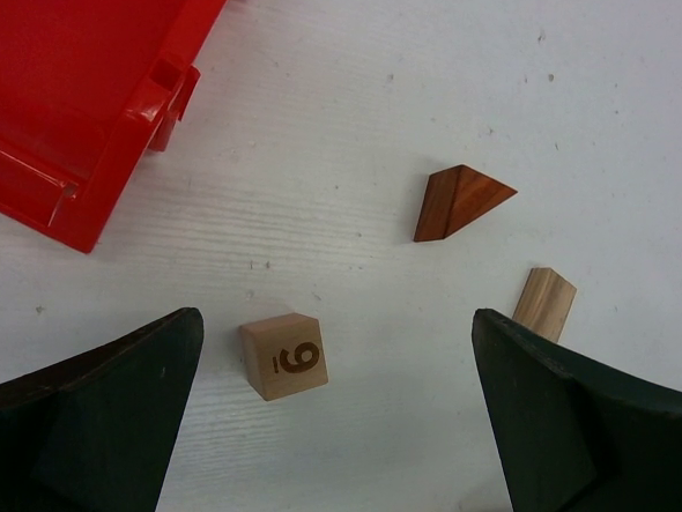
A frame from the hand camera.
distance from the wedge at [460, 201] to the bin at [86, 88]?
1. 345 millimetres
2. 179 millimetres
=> 2. 179 millimetres
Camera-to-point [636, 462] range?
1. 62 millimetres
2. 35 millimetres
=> 1. 62 millimetres
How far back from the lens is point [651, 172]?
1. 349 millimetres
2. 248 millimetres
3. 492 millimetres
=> 1. 349 millimetres
